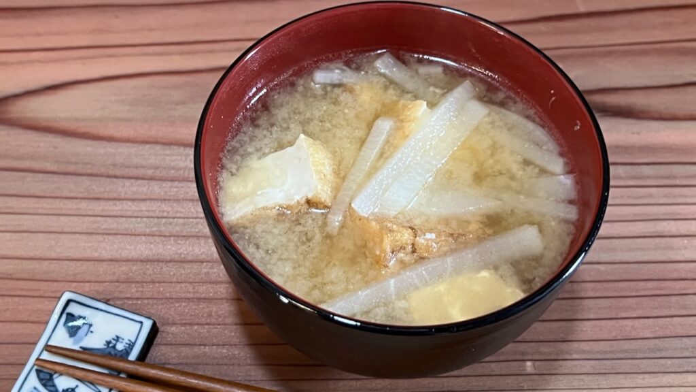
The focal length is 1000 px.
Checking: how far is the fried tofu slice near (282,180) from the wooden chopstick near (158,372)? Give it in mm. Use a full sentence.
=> The distance of the fried tofu slice near (282,180) from the wooden chopstick near (158,372) is about 67 millimetres.
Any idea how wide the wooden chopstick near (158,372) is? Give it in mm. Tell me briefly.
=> For the wooden chopstick near (158,372), the width is 7 millimetres.
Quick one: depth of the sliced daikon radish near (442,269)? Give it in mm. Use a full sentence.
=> Seen from the camera, the sliced daikon radish near (442,269) lies at a depth of 286 millimetres.
